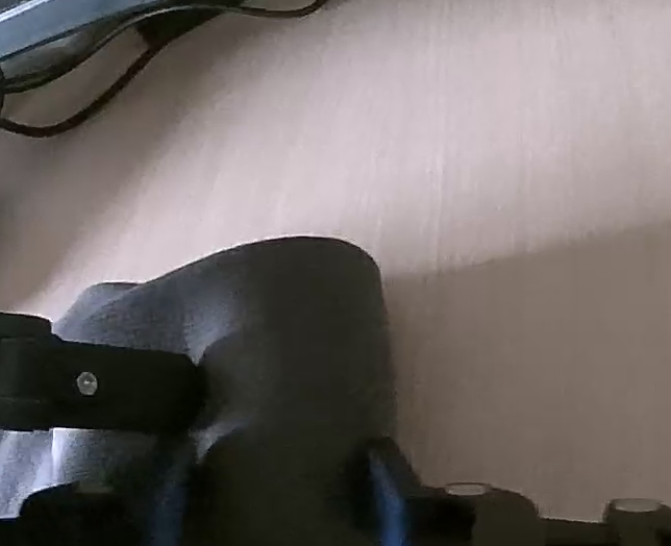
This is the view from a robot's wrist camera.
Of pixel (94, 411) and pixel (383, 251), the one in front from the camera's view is pixel (94, 411).
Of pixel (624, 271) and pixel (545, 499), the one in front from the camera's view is pixel (545, 499).
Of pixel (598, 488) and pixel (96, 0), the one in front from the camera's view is pixel (598, 488).
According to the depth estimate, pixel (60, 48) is forty-five centimetres from the camera.
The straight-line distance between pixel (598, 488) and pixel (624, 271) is seven centimetres.
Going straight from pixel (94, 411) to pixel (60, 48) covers thirty-nine centimetres.
